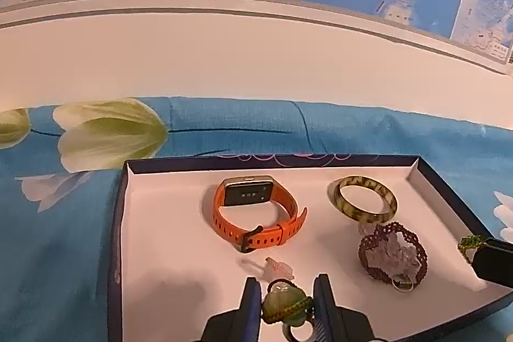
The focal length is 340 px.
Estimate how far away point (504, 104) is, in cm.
45.7
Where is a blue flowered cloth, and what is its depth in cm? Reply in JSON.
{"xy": [26, 293], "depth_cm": 16.5}
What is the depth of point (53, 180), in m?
0.256
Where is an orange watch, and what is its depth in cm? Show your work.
Position in the image: (241, 190)
Edge pixels: (220, 183), (286, 241)
Size in the image = sqrt((286 - 220)^2 + (241 - 183)^2) = 88 px
Physical size: about 6.8 cm
Distance from the camera = focal length * physical size / size in the image = 340 * 6.8 / 88 = 26.3 cm
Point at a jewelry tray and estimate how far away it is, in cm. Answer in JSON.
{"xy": [174, 273], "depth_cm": 21.1}
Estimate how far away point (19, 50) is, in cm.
23.5
